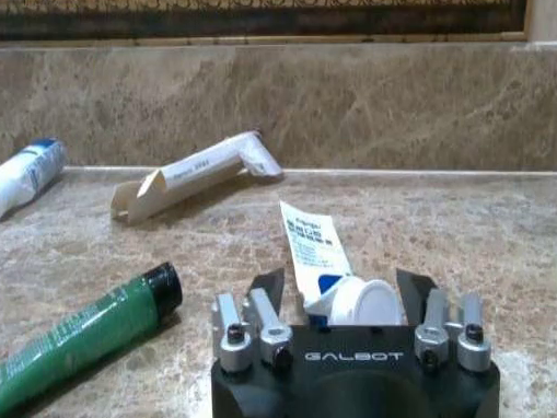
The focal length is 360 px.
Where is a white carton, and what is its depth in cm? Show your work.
Position in the image: (196, 174)
Opposite edges: (112, 202), (270, 152)
Span in pixels = √((270 − 112)² + (202 − 152)²) = 166 px
Physical span ≈ 17.6 cm
Depth = focal length × physical span / span in pixels = 360 × 17.6 / 166 = 38.2 cm
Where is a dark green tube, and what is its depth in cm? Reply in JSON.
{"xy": [80, 333], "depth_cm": 19.1}
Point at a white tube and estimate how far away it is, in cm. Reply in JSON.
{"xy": [15, 178], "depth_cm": 37.0}
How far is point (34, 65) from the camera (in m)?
0.470
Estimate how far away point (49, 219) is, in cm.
35.9
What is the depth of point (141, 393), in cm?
18.2
